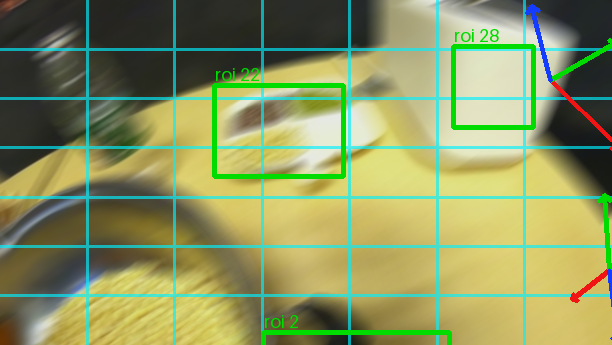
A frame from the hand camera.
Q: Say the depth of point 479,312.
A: ~16.8 centimeters
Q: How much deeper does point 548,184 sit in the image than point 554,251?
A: ~5.0 centimeters
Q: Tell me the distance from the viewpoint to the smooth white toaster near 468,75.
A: ~19.7 centimeters
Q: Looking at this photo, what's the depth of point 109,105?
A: ~25.0 centimeters
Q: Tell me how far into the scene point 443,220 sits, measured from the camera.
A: ~23.3 centimeters
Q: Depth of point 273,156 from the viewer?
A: ~30.1 centimeters
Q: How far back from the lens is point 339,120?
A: ~33.6 centimeters
